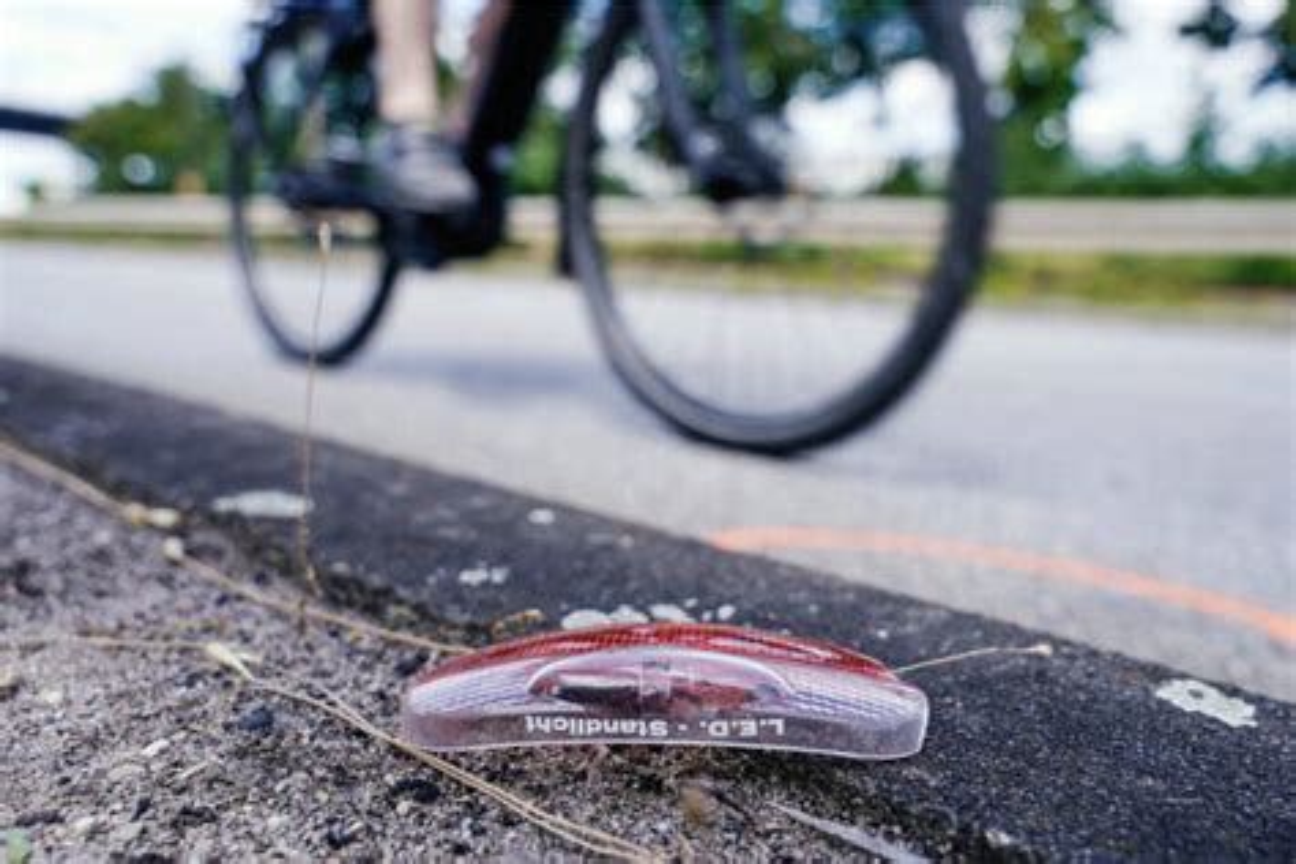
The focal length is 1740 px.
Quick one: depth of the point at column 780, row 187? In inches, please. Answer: It's roughly 131.5 inches from the lens.
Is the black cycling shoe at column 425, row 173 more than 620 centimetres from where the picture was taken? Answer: Nope.
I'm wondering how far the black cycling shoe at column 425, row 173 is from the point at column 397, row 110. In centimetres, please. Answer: About 19.0 centimetres, straight-line.
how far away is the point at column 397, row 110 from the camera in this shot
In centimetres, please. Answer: The depth is 385.8 centimetres.
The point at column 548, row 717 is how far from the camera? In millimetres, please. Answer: Close to 1864 millimetres.
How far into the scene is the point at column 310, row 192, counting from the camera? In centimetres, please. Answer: I'd estimate 412.0 centimetres.
